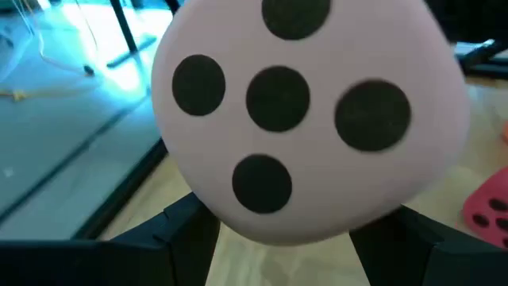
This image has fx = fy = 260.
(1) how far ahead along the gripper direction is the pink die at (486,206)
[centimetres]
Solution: 16.5 cm.
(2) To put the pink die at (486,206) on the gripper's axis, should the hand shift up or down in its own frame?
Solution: Down.
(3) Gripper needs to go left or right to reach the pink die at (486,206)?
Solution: Right.
